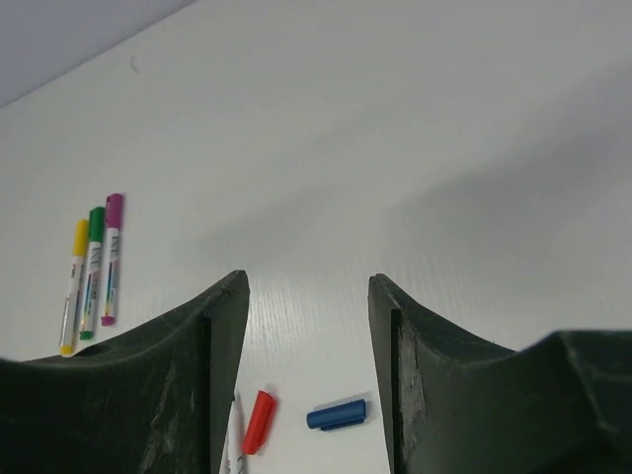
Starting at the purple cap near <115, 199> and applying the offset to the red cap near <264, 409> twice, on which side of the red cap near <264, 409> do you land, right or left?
Right.
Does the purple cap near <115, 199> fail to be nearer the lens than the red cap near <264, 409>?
Yes.
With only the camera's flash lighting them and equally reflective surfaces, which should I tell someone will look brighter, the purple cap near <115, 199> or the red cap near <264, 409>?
The red cap.
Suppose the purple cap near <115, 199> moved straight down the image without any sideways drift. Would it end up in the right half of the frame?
No.
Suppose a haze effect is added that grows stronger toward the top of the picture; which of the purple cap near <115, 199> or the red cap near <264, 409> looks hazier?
The purple cap.
